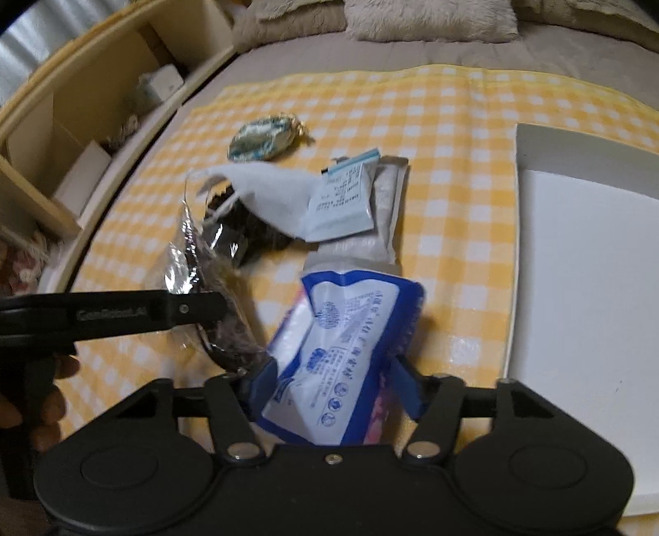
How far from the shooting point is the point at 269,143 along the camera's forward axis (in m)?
0.324

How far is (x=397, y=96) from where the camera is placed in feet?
1.115

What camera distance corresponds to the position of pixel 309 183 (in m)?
0.287

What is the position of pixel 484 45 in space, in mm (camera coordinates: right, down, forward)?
(257, -418, 362)

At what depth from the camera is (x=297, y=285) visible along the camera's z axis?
0.252 meters

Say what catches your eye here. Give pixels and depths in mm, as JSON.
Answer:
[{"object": "white shallow box", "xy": [584, 264], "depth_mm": 174}]

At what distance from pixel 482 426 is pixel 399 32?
0.629 meters

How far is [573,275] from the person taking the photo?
175mm

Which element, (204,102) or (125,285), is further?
(204,102)

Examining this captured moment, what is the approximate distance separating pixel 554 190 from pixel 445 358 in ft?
0.588

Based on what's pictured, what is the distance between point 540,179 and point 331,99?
30.6 cm

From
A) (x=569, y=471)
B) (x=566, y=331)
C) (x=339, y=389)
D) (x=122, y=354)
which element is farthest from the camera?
(x=122, y=354)

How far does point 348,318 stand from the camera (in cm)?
14.7

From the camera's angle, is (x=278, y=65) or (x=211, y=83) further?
(x=211, y=83)

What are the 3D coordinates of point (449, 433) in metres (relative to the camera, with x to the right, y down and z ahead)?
(0.026, 0.034, 0.061)

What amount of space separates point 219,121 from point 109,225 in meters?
0.250

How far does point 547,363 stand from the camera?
6.25 inches

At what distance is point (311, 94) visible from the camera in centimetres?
40.3
